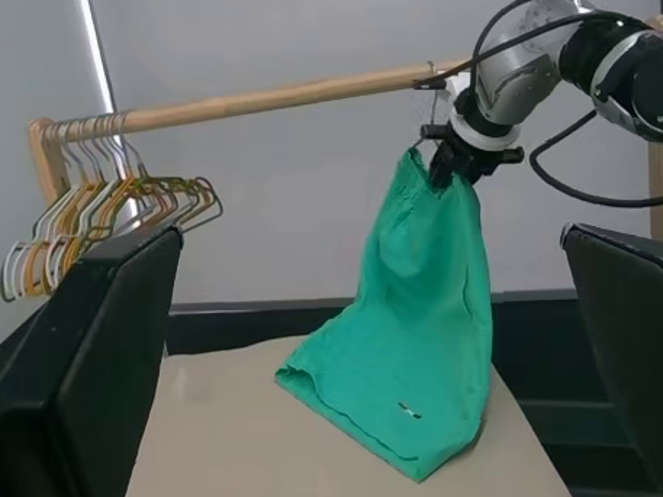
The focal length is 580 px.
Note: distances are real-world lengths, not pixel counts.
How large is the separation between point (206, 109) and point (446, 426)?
481mm

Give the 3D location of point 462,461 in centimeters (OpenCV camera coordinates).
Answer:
(10.3, 16.8, 46.1)

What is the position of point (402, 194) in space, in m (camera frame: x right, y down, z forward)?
(0.081, -0.062, 0.649)

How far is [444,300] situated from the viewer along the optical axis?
0.627m

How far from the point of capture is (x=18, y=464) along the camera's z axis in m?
0.062

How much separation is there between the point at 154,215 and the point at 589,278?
748mm

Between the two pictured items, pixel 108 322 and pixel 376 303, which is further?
pixel 376 303

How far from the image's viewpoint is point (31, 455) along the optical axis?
62mm

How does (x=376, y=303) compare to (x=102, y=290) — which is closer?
(x=102, y=290)

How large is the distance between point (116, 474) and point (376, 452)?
0.437 m

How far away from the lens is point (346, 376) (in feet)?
1.985

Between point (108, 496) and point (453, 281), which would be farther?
point (453, 281)

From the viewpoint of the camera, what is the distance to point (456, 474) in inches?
17.62

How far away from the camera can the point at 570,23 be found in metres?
0.415

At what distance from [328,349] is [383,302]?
0.297ft

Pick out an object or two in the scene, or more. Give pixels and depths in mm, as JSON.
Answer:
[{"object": "shorts", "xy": [412, 313], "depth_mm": 662}]

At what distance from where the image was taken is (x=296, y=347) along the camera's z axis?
689 millimetres

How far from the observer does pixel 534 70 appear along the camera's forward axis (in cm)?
43.7
